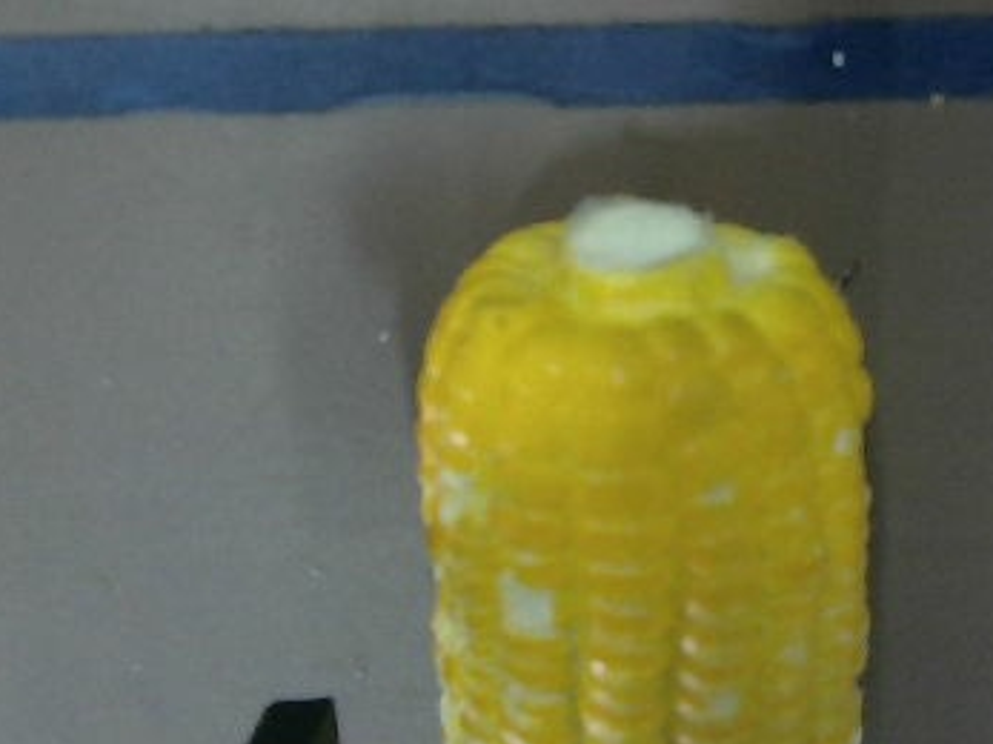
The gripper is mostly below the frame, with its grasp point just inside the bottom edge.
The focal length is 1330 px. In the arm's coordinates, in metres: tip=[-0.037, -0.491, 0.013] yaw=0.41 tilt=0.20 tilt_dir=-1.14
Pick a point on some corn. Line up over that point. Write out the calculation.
Corn: at (645, 390)
Spot straight below the gripper: (734, 727)
Error right in the picture: about -0.010 m
Error up in the picture: about 0.055 m
Picture right, in the arm's axes = (cos(yaw), sin(yaw)) = (cos(0.41), sin(0.41)) = (0.917, 0.399)
Picture up, in the arm's axes = (-sin(yaw), cos(yaw)) = (-0.399, 0.917)
Move = error right * picture right + error up * picture up = -0.010 * (0.917, 0.399) + 0.055 * (-0.399, 0.917) = (-0.031, 0.046) m
Goal = tip + move = (-0.037, -0.491) + (-0.031, 0.046) = (-0.068, -0.445) m
Distance to move = sqrt((-0.031)^2 + 0.046^2) = 0.055 m
Already lined up (within 0.02 m)? 0.055 >= 0.02, so no
